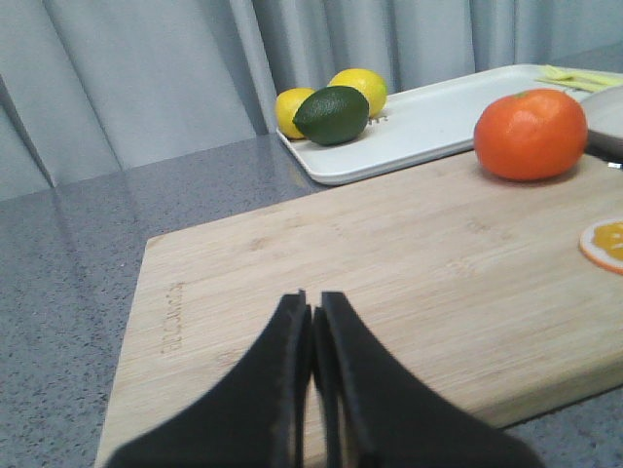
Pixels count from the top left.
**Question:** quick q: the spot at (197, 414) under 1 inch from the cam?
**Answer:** nope

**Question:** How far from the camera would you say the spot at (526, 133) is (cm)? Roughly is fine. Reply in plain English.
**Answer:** The spot at (526, 133) is at a depth of 31 centimetres.

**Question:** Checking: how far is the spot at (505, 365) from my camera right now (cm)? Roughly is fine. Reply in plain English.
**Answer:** The camera sees the spot at (505, 365) at a depth of 19 centimetres.

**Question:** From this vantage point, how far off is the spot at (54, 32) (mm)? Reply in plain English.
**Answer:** The z-distance from the camera to the spot at (54, 32) is 564 millimetres.

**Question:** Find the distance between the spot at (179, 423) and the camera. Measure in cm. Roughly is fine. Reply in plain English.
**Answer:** From where the picture was taken, the spot at (179, 423) is about 6 centimetres away.

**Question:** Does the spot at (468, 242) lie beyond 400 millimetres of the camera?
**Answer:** nope

